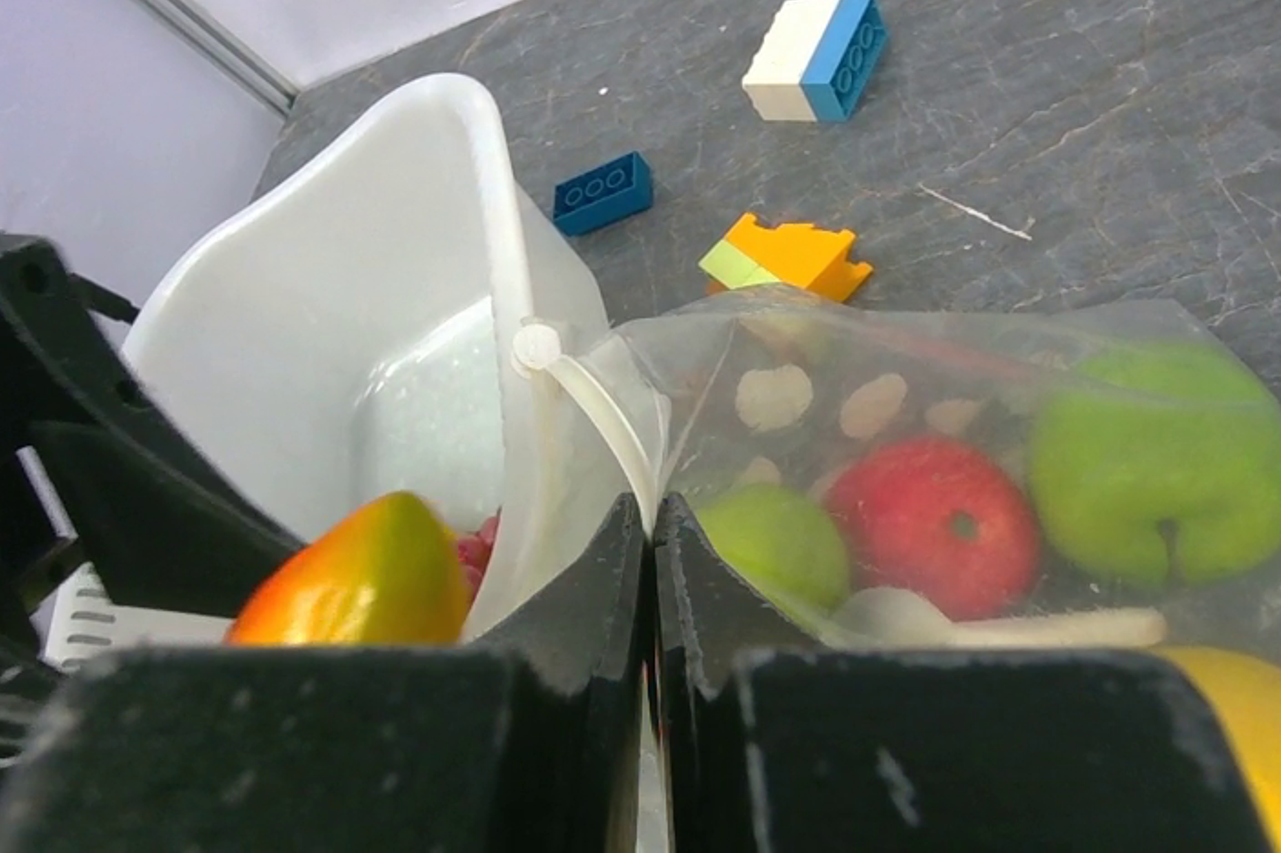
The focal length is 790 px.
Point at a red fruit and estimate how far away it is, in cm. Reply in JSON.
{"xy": [927, 506], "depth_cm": 27.8}
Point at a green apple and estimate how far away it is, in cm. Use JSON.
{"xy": [1169, 471], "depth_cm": 27.5}
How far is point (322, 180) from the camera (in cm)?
44.9
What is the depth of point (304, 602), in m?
0.142
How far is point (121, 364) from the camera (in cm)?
18.9
